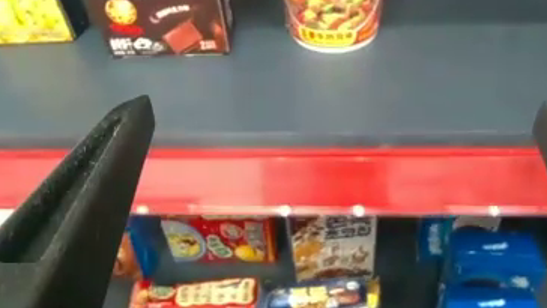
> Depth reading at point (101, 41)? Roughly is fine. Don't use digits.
Fifteen inches
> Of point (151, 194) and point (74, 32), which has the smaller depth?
Point (151, 194)
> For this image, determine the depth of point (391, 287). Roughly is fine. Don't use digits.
Twenty-five inches
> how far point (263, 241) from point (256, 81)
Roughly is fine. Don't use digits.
Twelve inches
